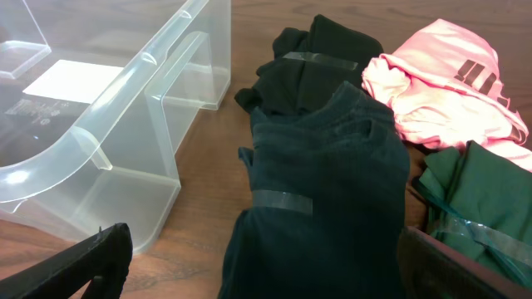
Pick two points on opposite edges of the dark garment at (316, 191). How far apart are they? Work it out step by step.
Real size ≈ 12.1 cm
Edge pixels: (251, 188), (403, 195)
Size in the image = sqrt((403 - 251)^2 + (195 - 188)^2) = 152 px
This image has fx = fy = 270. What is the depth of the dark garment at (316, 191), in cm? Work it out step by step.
Depth = focal length * real size / size in the image = 270 * 12.1 / 152 = 21.5 cm
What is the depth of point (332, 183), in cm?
20.7
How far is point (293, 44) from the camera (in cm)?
32.7
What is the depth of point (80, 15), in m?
0.466
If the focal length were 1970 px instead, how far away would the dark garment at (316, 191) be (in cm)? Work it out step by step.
Depth = focal length * real size / size in the image = 1970 * 12.1 / 152 = 156.8 cm
